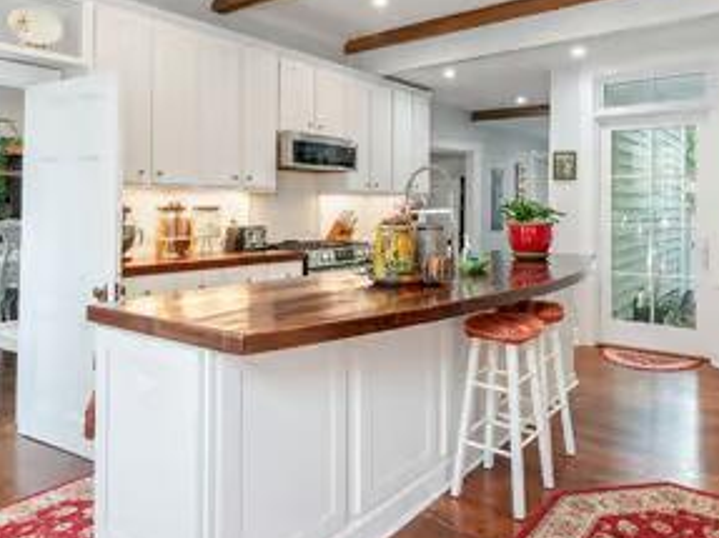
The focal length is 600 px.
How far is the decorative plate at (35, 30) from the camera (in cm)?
335.2
